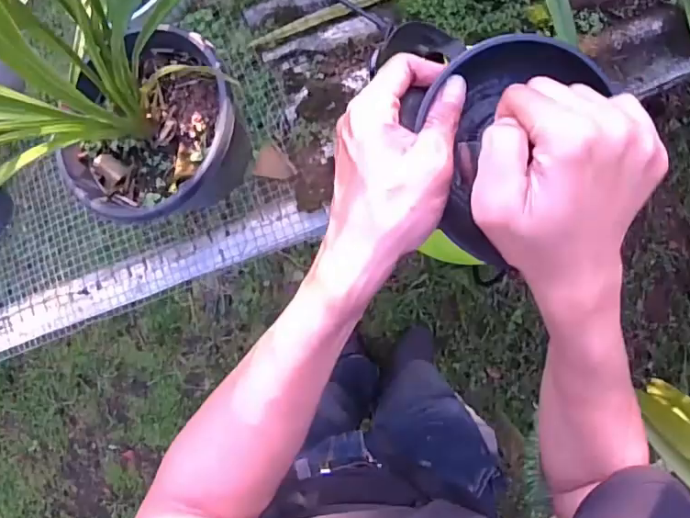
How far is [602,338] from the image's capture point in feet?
0.997

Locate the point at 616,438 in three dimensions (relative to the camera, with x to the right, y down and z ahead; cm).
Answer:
(18.9, 12.8, 34.7)

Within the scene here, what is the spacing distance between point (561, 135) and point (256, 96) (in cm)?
55.5

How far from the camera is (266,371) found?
0.351m

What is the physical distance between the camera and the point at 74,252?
0.746 meters

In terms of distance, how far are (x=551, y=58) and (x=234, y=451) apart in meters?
0.330

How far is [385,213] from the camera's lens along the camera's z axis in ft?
1.000

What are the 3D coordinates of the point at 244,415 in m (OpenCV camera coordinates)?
(-0.065, 0.104, 0.360)

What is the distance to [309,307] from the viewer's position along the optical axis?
33.3cm

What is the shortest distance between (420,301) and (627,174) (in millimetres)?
1163

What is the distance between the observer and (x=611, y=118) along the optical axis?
0.237 meters

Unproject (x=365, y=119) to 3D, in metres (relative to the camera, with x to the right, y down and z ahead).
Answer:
(0.012, -0.079, 0.316)

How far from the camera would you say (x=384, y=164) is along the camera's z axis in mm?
308

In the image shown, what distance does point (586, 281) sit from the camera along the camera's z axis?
0.275 metres

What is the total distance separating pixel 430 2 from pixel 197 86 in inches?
13.07

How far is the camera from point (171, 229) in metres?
0.745
